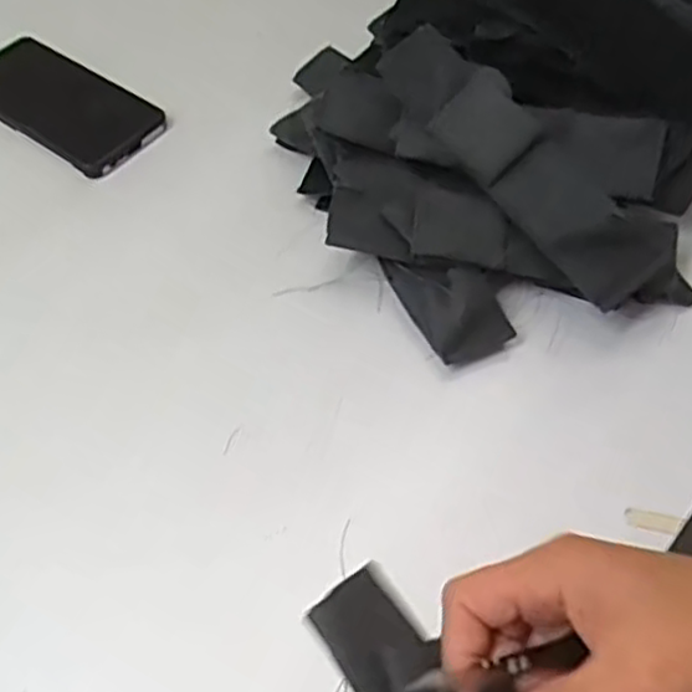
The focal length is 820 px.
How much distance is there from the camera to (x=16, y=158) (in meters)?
0.58

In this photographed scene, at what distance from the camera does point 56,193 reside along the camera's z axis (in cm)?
56.0

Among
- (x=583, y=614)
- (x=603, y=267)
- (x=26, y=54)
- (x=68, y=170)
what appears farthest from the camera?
(x=26, y=54)

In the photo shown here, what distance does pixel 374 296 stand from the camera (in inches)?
19.71

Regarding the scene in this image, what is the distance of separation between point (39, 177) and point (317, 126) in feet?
0.66

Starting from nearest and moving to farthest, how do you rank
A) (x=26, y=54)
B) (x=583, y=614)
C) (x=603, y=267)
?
1. (x=583, y=614)
2. (x=603, y=267)
3. (x=26, y=54)

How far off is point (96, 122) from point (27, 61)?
103 millimetres

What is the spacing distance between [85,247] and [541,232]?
289mm

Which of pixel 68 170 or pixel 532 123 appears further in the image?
pixel 68 170

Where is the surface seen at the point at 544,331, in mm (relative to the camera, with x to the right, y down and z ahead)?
(114, -9, 479)

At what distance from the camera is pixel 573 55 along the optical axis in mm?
509

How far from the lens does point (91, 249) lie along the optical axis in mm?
533

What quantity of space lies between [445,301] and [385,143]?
112 mm

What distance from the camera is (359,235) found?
1.588 feet

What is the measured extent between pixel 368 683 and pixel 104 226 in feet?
1.25

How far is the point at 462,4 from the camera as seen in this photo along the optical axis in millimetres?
550

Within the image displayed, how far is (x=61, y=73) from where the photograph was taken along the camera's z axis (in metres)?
0.63

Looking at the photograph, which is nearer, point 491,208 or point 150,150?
point 491,208

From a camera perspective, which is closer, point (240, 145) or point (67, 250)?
point (67, 250)

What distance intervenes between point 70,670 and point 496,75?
1.303ft

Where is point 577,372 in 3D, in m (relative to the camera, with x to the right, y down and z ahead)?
(0.133, 0.015, 0.479)

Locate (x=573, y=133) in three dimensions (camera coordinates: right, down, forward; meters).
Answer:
(0.130, -0.122, 0.477)

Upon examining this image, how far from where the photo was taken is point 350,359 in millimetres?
481
